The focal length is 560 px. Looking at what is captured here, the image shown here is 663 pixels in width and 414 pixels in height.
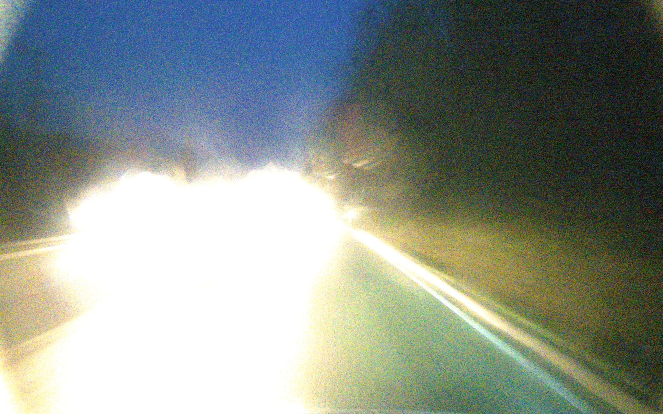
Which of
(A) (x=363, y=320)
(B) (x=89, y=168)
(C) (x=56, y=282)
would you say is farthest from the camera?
(B) (x=89, y=168)

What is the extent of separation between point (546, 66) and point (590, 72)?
171 cm

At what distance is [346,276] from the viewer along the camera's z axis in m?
12.2

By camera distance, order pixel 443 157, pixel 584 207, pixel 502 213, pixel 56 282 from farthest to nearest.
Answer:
pixel 443 157, pixel 502 213, pixel 584 207, pixel 56 282

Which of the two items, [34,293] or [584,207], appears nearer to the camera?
[34,293]

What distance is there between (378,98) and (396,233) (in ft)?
44.4

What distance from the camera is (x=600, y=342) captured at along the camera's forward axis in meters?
6.04

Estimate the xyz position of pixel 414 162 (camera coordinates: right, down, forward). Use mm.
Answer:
(5634, -2857, 40719)

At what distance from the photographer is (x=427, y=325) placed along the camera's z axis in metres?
7.25

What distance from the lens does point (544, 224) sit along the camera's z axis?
15.2 meters

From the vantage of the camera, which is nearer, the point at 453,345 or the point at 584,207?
the point at 453,345

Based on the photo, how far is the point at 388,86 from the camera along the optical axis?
101 feet

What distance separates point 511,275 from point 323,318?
5602 mm

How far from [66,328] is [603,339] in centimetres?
647

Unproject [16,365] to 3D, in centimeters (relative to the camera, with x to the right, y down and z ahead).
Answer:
(-301, 145, 524)

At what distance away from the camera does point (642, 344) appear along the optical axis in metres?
6.42

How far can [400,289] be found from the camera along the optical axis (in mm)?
10358

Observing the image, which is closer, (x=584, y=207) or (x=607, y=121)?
(x=584, y=207)

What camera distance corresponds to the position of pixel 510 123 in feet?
71.9

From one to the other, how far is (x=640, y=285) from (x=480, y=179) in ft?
65.9

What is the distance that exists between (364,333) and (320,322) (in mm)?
855

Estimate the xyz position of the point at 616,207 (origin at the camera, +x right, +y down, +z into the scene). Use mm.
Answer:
(6603, 83, 13153)

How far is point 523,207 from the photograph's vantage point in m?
18.4
